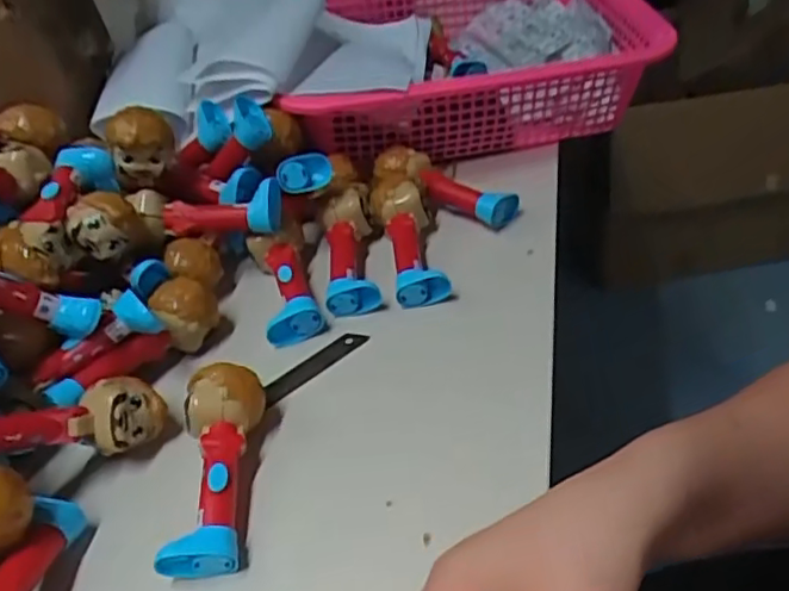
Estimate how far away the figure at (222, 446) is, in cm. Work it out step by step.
Opposite edges: (228, 362), (196, 579)
Physical size ≈ 11.9 cm
Size in pixels = √((228 - 196)² + (579 - 362)²) = 219 px
Focal length ≈ 730 px
Distance from the camera = focal length · physical size / size in pixels = 730 · 11.9 / 219 = 39.7 cm
